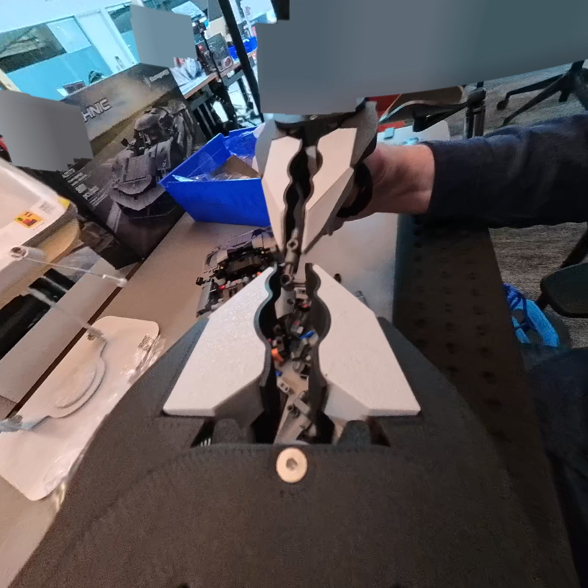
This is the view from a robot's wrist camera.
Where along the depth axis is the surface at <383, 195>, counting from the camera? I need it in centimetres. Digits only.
26.1
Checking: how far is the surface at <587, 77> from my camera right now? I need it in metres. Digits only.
1.454
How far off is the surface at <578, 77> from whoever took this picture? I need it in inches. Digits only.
56.7
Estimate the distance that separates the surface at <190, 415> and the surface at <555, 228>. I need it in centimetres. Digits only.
160.3
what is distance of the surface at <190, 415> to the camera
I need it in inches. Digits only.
2.5
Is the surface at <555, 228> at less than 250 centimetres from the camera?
Yes.
